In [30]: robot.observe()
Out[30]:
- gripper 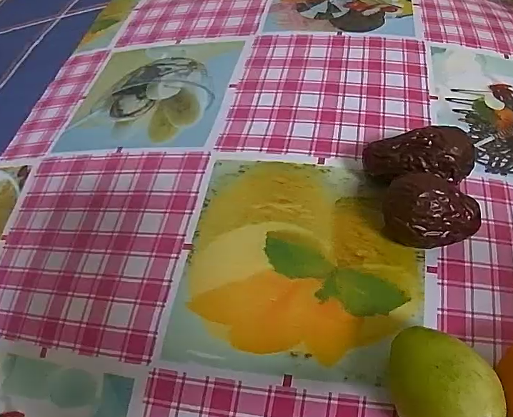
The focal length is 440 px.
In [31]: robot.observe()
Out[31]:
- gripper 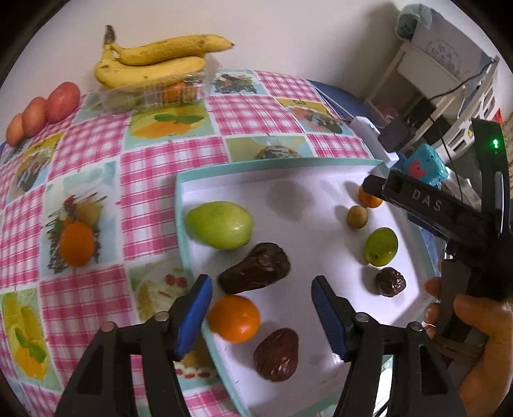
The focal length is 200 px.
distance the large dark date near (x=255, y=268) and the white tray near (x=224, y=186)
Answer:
Roughly 11 cm.
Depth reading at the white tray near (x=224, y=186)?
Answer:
Roughly 20 cm.
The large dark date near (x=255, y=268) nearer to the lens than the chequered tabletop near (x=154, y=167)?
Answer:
Yes.
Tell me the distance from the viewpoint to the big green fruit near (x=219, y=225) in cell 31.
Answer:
Roughly 14 cm.
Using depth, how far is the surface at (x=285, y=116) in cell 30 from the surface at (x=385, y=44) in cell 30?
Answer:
Roughly 10 cm.
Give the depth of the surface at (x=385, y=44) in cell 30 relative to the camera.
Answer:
Roughly 30 cm.
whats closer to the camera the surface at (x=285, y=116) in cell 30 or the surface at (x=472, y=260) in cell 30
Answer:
The surface at (x=472, y=260) in cell 30.
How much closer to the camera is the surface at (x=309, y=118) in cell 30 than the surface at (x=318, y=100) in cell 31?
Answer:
9 cm.
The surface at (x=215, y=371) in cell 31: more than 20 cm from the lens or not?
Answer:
No.
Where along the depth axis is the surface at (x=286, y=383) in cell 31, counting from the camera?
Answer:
Roughly 13 cm.
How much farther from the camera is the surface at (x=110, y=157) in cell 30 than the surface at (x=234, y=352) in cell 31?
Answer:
13 cm.
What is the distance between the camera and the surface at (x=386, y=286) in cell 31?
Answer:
Roughly 17 cm.
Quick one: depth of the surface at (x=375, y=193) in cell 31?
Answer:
Roughly 18 cm.
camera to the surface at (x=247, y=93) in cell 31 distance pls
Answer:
Roughly 30 cm.
